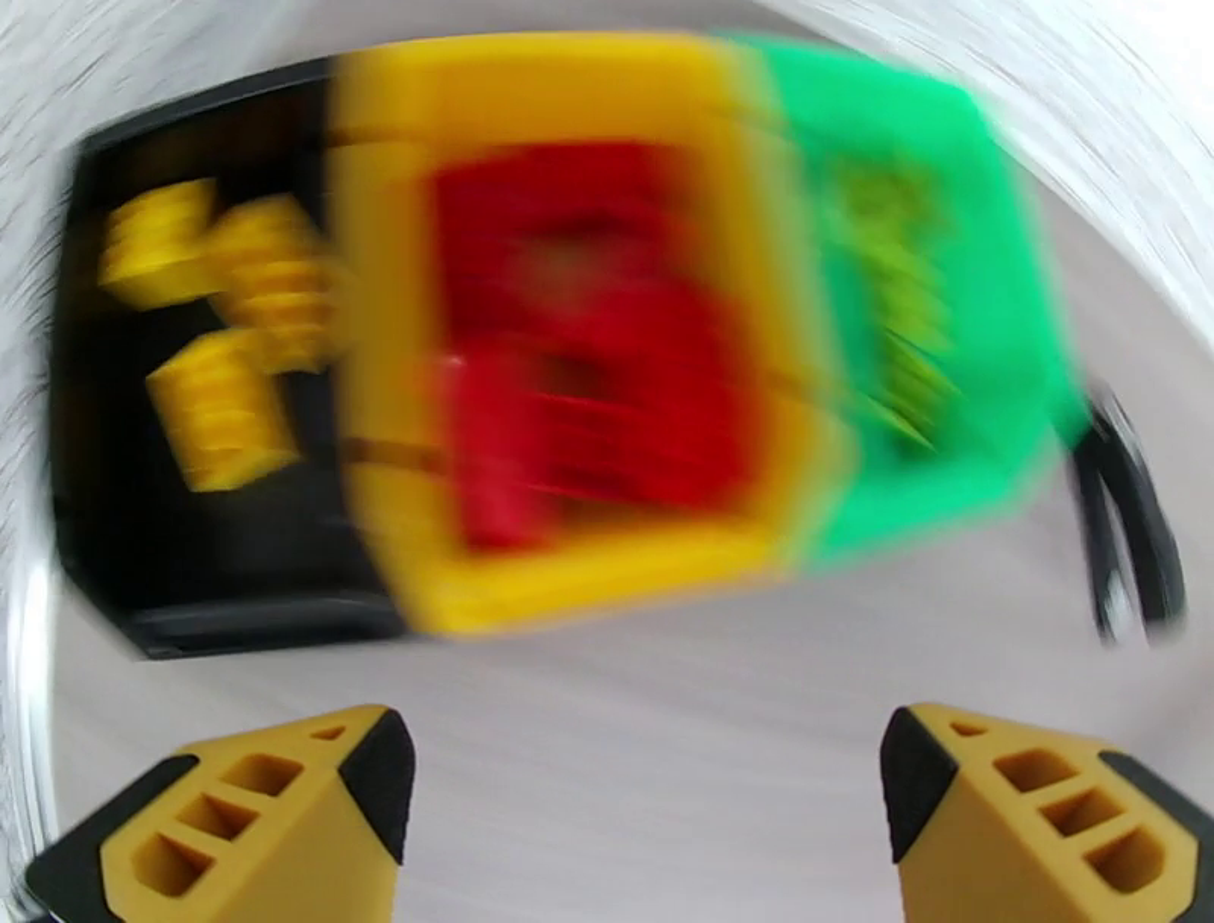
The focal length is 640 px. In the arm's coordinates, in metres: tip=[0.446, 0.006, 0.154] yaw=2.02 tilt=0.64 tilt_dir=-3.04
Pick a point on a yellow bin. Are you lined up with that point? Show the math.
Yellow bin: pixel (577, 586)
Going straight down, the gripper lands at: (530, 630)
Error right in the picture: about 0.010 m
Error up in the picture: about 0.021 m
Picture right, in the arm's axes = (cos(yaw), sin(yaw)) = (cos(2.02), sin(2.02)) = (-0.434, 0.901)
Picture up, in the arm's axes = (-sin(yaw), cos(yaw)) = (-0.901, -0.434)
Move = error right * picture right + error up * picture up = 0.010 * (-0.434, 0.901) + 0.021 * (-0.901, -0.434) = (-0.023, 0.000) m
Goal = tip + move = (0.446, 0.006) + (-0.023, 0.000) = (0.423, 0.006) m
Length of the move = sqrt((-0.023)^2 + 0.000^2) = 0.023 m
Lined up (within 0.02 m)? 0.023 >= 0.02, so no
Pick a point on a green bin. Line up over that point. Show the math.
Green bin: pixel (941, 472)
Going straight down, the gripper lands at: (530, 630)
Error right in the picture: about 0.151 m
Error up in the picture: about 0.058 m
Picture right, in the arm's axes = (cos(yaw), sin(yaw)) = (cos(2.02), sin(2.02)) = (-0.434, 0.901)
Picture up, in the arm's axes = (-sin(yaw), cos(yaw)) = (-0.901, -0.434)
Move = error right * picture right + error up * picture up = 0.151 * (-0.434, 0.901) + 0.058 * (-0.901, -0.434) = (-0.118, 0.111) m
Goal = tip + move = (0.446, 0.006) + (-0.118, 0.111) = (0.328, 0.117) m
Length of the move = sqrt((-0.118)^2 + 0.111^2) = 0.162 m
Lined up already (within 0.02 m)? 0.162 >= 0.02, so no
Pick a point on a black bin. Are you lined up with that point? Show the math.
Black bin: pixel (213, 563)
Going straight down, the gripper lands at: (530, 630)
Error right in the picture: about -0.125 m
Error up in the picture: about 0.019 m
Picture right, in the arm's axes = (cos(yaw), sin(yaw)) = (cos(2.02), sin(2.02)) = (-0.434, 0.901)
Picture up, in the arm's axes = (-sin(yaw), cos(yaw)) = (-0.901, -0.434)
Move = error right * picture right + error up * picture up = -0.125 * (-0.434, 0.901) + 0.019 * (-0.901, -0.434) = (0.037, -0.121) m
Goal = tip + move = (0.446, 0.006) + (0.037, -0.121) = (0.483, -0.115) m
Length of the move = sqrt(0.037^2 + (-0.121)^2) = 0.127 m
Lined up (within 0.02 m)? 0.127 >= 0.02, so no
